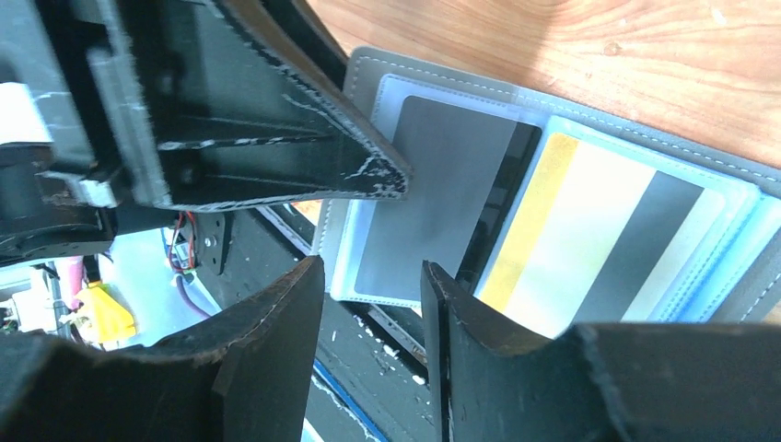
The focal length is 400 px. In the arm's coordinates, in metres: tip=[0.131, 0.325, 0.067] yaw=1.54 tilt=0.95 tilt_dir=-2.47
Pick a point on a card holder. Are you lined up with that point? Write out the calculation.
Card holder: at (368, 74)
Where the gripper would land if it went straight down: (389, 260)
Error right in the picture: about 0.006 m (measured parallel to the ground, though from here the point appears left of the landing spot)
Error up in the picture: about 0.067 m
Picture right, in the arm's axes = (cos(yaw), sin(yaw)) = (cos(1.54), sin(1.54)) = (0.031, 1.000)
Picture up, in the arm's axes = (-sin(yaw), cos(yaw)) = (-1.000, 0.031)
Move = error right * picture right + error up * picture up = 0.006 * (0.031, 1.000) + 0.067 * (-1.000, 0.031) = (-0.067, 0.008) m
Goal = tip + move = (0.131, 0.325) + (-0.067, 0.008) = (0.064, 0.333) m
Distance to move = sqrt((-0.067)^2 + 0.008^2) = 0.067 m
Lined up (within 0.02 m)? 0.067 >= 0.02, so no
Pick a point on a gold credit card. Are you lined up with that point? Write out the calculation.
Gold credit card: at (534, 221)
Where the gripper would land if it went straight down: (389, 260)
Error right in the picture: about 0.045 m
Error up in the picture: about 0.016 m
Picture right, in the arm's axes = (cos(yaw), sin(yaw)) = (cos(1.54), sin(1.54)) = (0.031, 1.000)
Picture up, in the arm's axes = (-sin(yaw), cos(yaw)) = (-1.000, 0.031)
Move = error right * picture right + error up * picture up = 0.045 * (0.031, 1.000) + 0.016 * (-1.000, 0.031) = (-0.015, 0.045) m
Goal = tip + move = (0.131, 0.325) + (-0.015, 0.045) = (0.116, 0.370) m
Distance to move = sqrt((-0.015)^2 + 0.045^2) = 0.047 m
Lined up (within 0.02 m)? 0.047 >= 0.02, so no
